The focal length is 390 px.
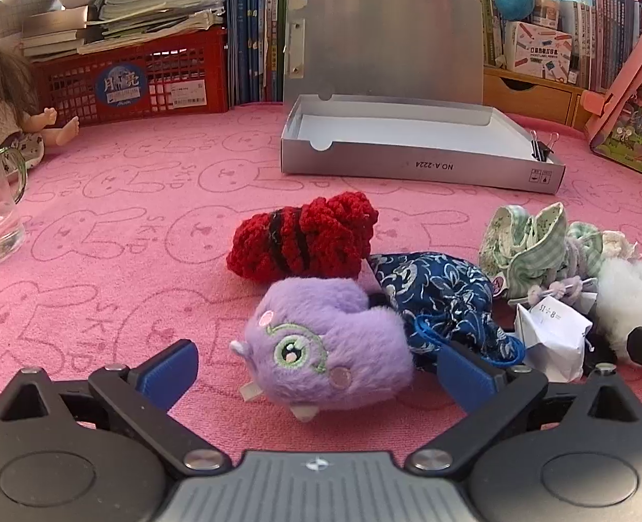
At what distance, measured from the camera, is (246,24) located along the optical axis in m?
0.508

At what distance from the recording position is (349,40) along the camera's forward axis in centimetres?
52.2

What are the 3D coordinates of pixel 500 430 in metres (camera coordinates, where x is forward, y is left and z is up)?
(0.067, -0.037, -0.035)

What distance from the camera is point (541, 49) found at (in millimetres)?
511

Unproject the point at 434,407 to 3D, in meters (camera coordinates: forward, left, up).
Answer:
(0.166, -0.053, -0.069)

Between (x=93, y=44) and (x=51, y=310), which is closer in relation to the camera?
(x=51, y=310)

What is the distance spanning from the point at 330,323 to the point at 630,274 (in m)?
0.189

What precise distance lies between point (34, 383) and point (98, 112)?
0.641 metres

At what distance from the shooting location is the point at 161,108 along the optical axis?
559mm

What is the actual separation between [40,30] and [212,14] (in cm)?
33.7

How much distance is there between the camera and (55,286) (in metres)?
0.224

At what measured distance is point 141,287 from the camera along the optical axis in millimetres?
227

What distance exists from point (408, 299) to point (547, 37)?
616 mm

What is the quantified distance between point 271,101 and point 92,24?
0.330 m

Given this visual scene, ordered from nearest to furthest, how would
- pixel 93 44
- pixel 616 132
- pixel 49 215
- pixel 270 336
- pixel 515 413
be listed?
pixel 515 413
pixel 270 336
pixel 49 215
pixel 93 44
pixel 616 132

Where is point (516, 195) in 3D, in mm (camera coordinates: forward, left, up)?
(347, -195, 65)

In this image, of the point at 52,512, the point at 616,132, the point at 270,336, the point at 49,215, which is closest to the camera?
the point at 52,512

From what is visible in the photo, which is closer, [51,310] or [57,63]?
[51,310]

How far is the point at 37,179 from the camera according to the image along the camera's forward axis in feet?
1.228

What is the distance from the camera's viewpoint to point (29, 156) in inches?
15.90

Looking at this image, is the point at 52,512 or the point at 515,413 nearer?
the point at 52,512

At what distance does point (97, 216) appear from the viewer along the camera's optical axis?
11.76 inches

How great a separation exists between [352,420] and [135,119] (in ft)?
1.969
